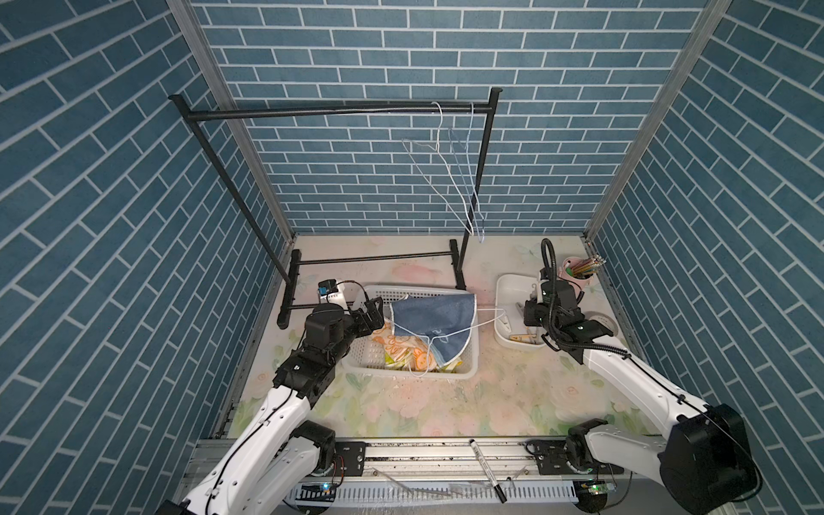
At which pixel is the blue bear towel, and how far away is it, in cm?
(446, 322), 89.4 cm
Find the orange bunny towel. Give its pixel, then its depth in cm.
(417, 352), 82.5 cm
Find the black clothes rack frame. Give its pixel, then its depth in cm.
(291, 265), 111.7 cm
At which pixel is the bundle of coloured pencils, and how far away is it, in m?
(590, 265), 0.933 m
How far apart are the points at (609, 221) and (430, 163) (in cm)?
70.0
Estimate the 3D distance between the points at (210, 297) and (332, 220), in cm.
52.5
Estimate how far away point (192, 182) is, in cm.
75.7
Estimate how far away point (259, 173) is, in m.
1.031
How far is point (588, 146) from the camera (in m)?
0.991
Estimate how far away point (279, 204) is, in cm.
115.2
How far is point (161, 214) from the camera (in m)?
0.663
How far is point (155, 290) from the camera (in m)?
0.651
